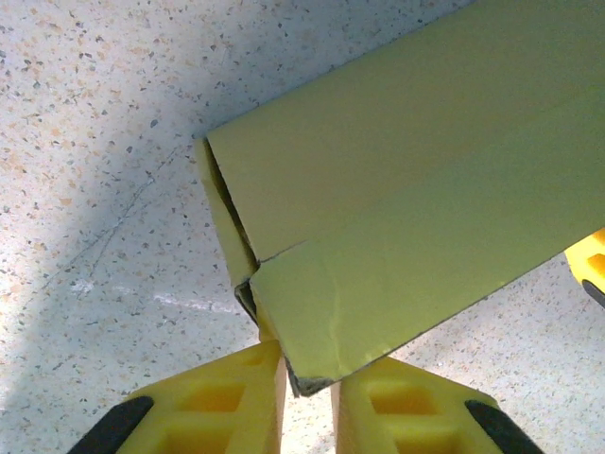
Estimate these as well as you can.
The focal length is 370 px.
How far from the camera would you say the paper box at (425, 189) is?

About 8.6 centimetres from the camera.

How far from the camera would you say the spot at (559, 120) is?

About 8.9 centimetres from the camera.

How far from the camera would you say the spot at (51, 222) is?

About 19.3 centimetres from the camera.

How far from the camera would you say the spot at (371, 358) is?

About 7.3 centimetres from the camera.

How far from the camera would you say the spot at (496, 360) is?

About 30.2 centimetres from the camera.

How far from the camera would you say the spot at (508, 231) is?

About 7.9 centimetres from the camera.

